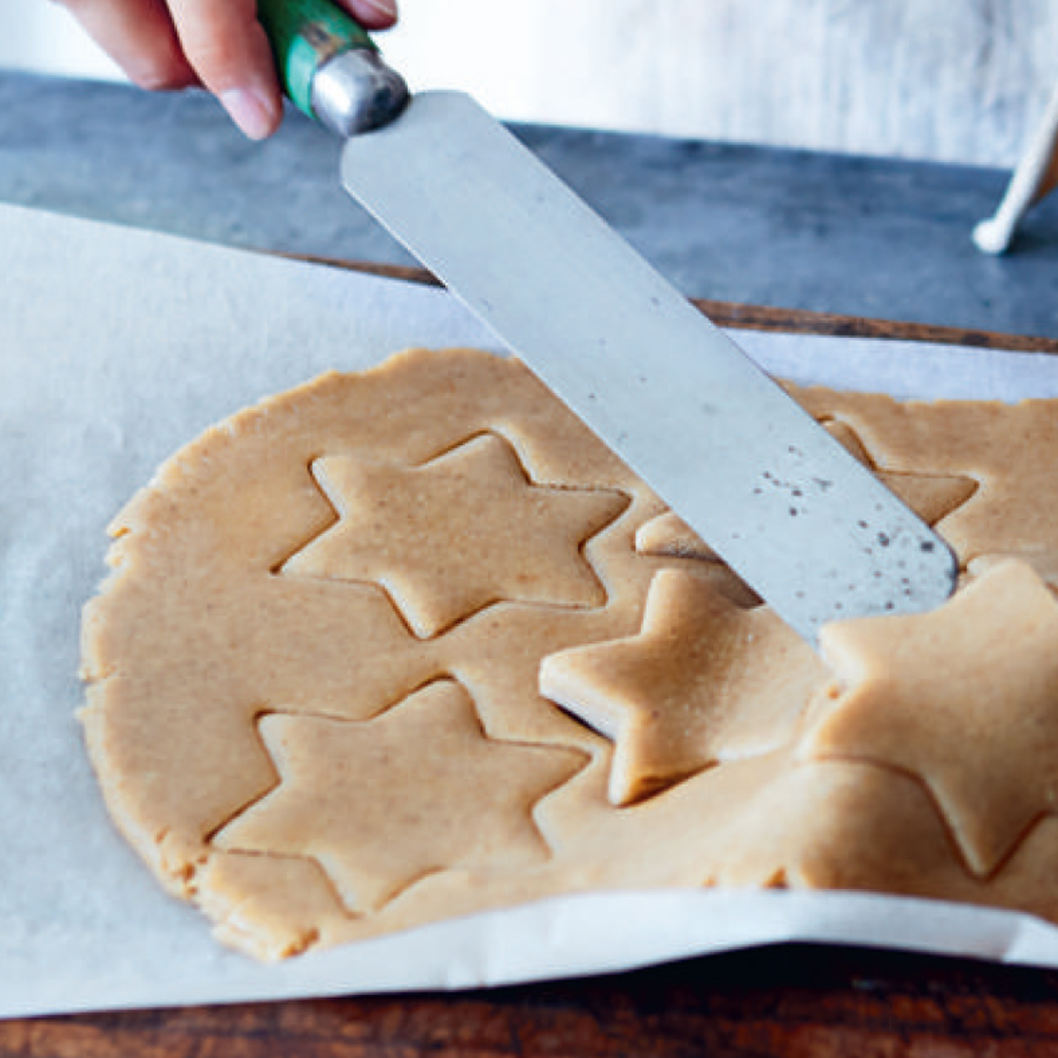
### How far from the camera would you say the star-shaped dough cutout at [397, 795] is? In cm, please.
About 79.2cm from the camera.

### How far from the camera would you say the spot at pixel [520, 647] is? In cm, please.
It's 83.7cm away.

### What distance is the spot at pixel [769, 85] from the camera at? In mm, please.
Close to 1188mm.

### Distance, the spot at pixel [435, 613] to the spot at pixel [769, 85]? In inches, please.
About 15.1in, straight-line.

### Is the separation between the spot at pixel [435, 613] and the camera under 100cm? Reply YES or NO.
YES.

